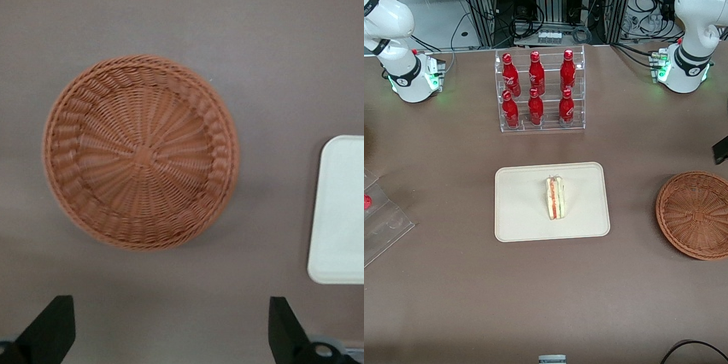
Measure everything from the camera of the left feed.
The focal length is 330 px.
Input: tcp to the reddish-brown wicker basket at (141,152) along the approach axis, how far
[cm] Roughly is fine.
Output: 38
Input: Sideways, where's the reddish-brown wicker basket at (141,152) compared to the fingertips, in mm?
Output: 77 left
